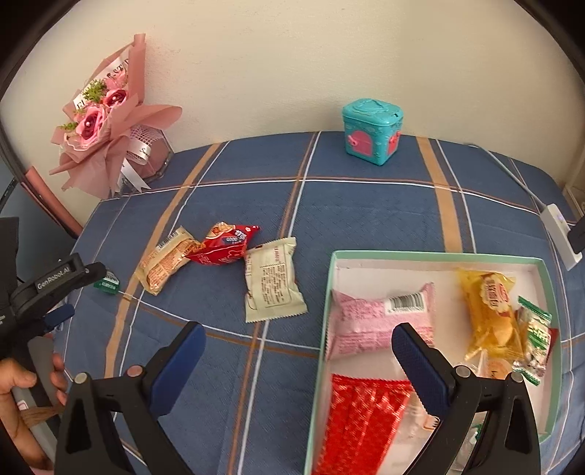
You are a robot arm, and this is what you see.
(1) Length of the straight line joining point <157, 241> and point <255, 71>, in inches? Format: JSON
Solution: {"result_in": 13.6}
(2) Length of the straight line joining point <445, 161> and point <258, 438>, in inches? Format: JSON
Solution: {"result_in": 18.1}
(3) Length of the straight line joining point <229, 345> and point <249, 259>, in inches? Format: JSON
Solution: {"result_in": 3.8}
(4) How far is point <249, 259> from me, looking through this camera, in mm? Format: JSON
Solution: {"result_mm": 243}
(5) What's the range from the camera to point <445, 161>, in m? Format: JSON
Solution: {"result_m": 0.292}
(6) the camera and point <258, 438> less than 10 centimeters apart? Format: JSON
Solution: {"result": false}
